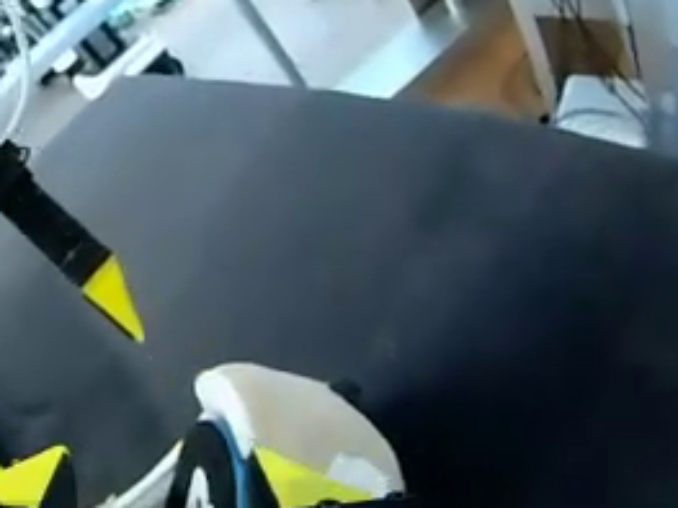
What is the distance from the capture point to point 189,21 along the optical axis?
3655 millimetres

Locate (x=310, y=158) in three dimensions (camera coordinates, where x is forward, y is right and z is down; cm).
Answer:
(44.1, -2.2, -7.7)

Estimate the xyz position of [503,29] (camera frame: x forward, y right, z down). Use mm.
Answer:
(1801, 643, -773)

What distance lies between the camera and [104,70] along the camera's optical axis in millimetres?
2923

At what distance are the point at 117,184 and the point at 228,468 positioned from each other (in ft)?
1.750

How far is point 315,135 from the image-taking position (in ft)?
1.512

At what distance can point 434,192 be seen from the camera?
350 millimetres

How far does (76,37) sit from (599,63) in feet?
6.100

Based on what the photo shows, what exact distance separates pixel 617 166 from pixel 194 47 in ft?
11.009

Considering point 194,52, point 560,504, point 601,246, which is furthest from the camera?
point 194,52

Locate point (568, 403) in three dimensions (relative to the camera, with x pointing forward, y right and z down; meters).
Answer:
(0.225, 0.107, 0.064)

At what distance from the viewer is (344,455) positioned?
0.154 m

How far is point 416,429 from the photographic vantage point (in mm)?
251

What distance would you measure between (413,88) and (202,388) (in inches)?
68.40

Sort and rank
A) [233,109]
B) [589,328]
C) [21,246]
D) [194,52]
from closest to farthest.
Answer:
[589,328], [233,109], [21,246], [194,52]

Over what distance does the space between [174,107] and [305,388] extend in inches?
23.38

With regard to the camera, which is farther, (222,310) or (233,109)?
(233,109)

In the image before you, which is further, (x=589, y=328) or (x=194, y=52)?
(x=194, y=52)

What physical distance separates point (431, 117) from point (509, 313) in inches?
7.27

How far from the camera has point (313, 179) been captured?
421 millimetres

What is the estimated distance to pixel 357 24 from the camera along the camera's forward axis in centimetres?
234.3

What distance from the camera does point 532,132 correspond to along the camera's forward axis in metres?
0.340
